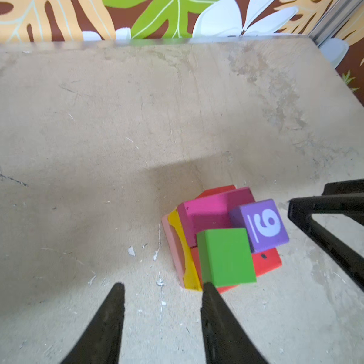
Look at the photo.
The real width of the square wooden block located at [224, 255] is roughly 3.2 centimeters.
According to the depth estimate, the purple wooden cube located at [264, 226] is 13.6 centimeters from the camera.
